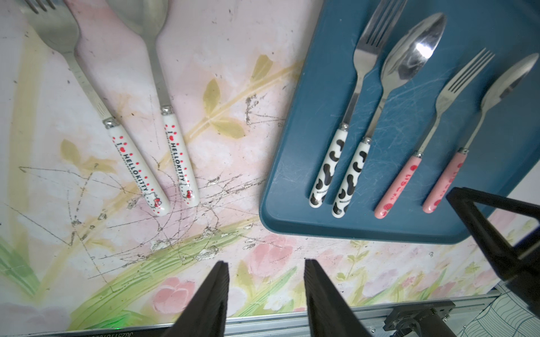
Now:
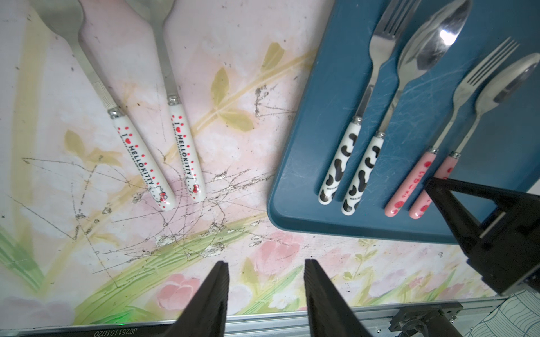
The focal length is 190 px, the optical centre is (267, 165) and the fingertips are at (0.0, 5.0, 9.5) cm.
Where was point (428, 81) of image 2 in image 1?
[411, 89]
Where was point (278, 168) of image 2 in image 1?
[269, 173]
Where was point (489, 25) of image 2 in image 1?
[466, 36]
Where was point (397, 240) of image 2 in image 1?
[388, 241]
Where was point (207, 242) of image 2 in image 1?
[202, 246]
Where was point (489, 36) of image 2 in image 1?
[467, 47]
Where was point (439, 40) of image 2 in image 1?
[418, 51]
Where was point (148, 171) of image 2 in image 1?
[143, 178]
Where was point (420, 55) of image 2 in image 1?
[401, 65]
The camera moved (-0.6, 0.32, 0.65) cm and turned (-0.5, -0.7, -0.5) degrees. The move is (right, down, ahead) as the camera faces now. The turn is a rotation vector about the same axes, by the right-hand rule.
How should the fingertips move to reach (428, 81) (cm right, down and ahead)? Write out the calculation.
Same point in image 1: (411, 89)
Lens distortion: small
Without the rotation = (411, 89) rotated by (0.5, 0.7, 0.5) degrees = (416, 88)
Parallax in x = 416 - 428 = -12 px
Pixels from centre = 416 - 267 = 149 px
Depth = (focal length * move right - pixels from centre * move ahead) / parallax = (190 * (-0.6) - 149 * 0.65) / (-12) = (-114 - 96.85) / (-12) = -210.85 / (-12) = 17.6 cm
Right of the camera: about 15.0 cm
Down from the camera: about -7.3 cm
From the fingertips = (right, down, depth) - fingertips = (15.0, -7.3, 17.6) - (0.0, 5.0, 9.5) = (15.0, -12.3, 8.1) cm
Would the fingertips close on that exact spot? no
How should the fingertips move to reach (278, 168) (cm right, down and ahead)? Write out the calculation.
Same point in image 1: (269, 173)
Lens distortion: small
Without the rotation = (269, 173) rotated by (0.5, 0.7, 0.5) degrees = (271, 171)
Parallax in x = 271 - 278 = -7 px, too small to triangulate
Depth: about 17.2 cm
Right of the camera = (x - centre x) * depth / focal length = (278 - 267) * 17.2 / 190 = 1.0 cm
Down from the camera = (y - centre y) * depth / focal length = (168 - 165) * 17.2 / 190 = 0.3 cm
From the fingertips = (right, down, depth) - fingertips = (1.0, 0.3, 17.2) - (0.0, 5.0, 9.5) = (1.0, -4.7, 7.7) cm
Would the fingertips close on that exact spot? no
